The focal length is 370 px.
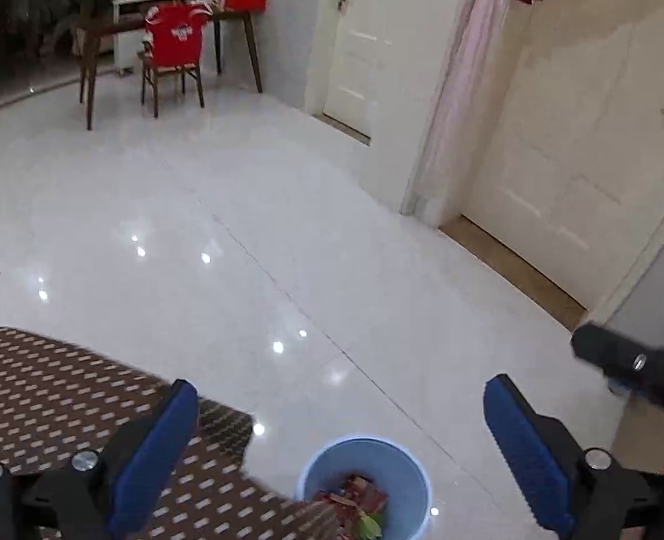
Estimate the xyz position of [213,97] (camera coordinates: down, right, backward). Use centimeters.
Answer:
(-135.0, -92.5, -261.1)

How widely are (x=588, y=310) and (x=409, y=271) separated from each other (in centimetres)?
86.7

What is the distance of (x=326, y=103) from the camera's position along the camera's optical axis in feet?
8.093

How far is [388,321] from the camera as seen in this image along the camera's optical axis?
1.198 m

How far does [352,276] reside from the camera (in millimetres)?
1330

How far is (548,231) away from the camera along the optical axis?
1.430 m

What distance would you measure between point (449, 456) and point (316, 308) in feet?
1.997

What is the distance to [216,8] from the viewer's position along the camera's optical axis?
222.3 cm

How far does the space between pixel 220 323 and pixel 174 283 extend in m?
0.237

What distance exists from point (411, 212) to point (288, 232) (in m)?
0.600

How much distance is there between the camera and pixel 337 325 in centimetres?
115.2

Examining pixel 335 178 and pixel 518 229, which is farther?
pixel 335 178

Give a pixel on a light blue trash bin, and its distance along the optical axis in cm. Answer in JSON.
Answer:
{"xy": [367, 495], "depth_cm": 68.4}

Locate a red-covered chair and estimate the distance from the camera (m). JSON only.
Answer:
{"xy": [176, 37], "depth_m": 1.901}

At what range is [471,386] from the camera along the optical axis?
104.1 cm

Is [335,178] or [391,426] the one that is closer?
[391,426]

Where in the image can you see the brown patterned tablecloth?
[3,389]

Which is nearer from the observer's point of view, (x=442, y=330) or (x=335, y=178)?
(x=442, y=330)

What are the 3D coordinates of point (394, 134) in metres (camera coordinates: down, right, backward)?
(-0.584, 0.266, -1.528)

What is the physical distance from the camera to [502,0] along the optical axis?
947mm
